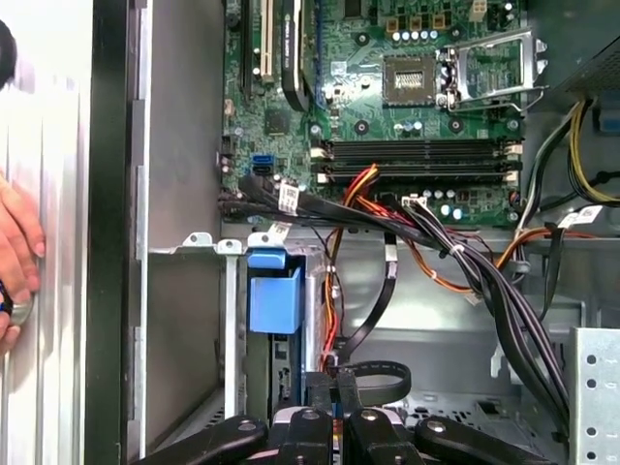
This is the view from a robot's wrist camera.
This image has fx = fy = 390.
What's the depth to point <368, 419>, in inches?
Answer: 4.2in
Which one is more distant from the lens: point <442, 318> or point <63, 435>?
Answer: point <63, 435>
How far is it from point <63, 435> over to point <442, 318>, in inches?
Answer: 14.9in
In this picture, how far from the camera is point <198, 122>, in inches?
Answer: 11.2in
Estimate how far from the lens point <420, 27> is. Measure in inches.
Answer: 12.2in
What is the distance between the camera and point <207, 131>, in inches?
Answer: 11.9in
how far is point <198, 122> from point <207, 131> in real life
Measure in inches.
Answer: 0.7in
